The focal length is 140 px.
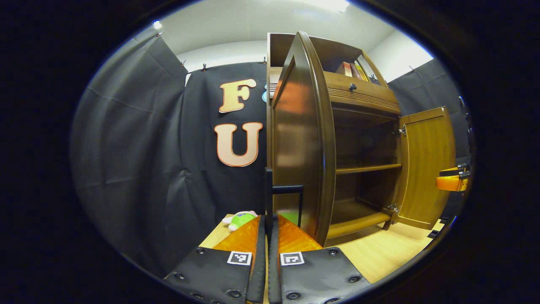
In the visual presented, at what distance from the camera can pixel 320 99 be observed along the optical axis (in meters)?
0.112

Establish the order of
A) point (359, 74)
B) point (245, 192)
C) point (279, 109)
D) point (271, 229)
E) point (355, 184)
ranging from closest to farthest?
point (271, 229)
point (279, 109)
point (359, 74)
point (355, 184)
point (245, 192)

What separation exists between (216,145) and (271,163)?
654 millimetres

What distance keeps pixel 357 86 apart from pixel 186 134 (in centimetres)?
104.6

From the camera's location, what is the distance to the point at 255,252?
0.064 metres

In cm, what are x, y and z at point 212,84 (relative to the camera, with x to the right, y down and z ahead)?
(-47.2, -66.0, 92.0)

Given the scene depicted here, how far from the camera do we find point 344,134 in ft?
2.241

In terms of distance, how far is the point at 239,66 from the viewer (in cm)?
93.3

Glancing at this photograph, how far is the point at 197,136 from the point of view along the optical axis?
34.74 inches

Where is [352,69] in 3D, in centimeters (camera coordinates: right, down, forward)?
(47.9, -54.8, 51.3)

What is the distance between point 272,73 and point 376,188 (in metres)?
0.771

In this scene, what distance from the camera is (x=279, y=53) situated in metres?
0.639

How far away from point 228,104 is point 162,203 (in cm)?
87.4

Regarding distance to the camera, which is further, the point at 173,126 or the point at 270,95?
the point at 173,126

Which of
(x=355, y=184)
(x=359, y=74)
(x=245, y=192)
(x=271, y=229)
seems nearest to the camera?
(x=271, y=229)

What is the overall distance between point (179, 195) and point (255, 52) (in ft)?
5.016

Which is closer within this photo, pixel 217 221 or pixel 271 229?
pixel 271 229

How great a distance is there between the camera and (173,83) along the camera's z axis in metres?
0.699

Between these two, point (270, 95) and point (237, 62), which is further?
point (237, 62)

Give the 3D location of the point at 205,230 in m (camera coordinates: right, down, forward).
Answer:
(-0.490, 0.665, 0.801)

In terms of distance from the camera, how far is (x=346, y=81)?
36.6 centimetres

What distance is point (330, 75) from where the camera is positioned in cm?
37.0

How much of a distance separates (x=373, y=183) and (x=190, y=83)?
1.575 m
